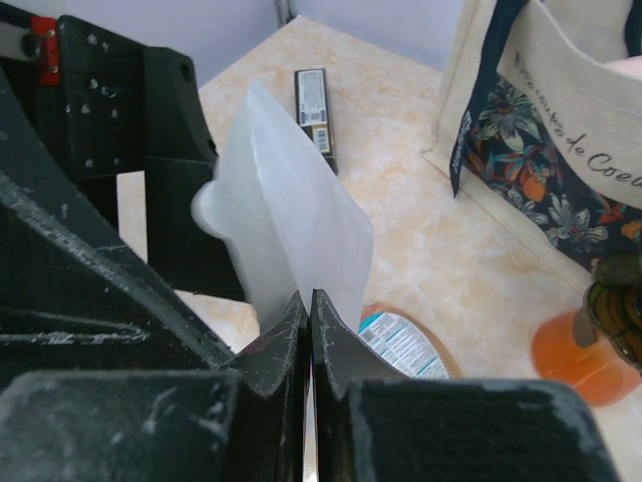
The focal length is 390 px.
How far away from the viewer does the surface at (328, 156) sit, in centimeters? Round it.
50
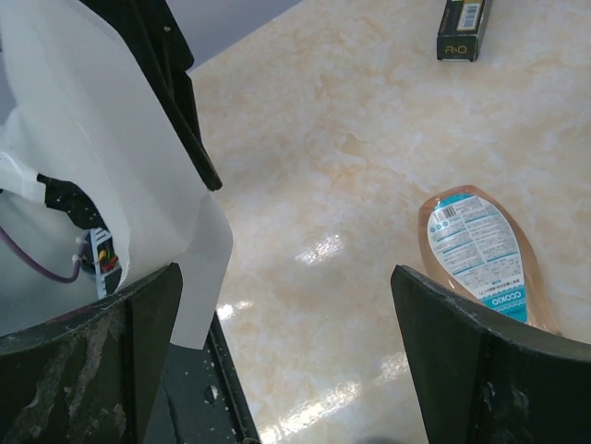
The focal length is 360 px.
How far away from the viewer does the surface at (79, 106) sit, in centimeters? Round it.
10
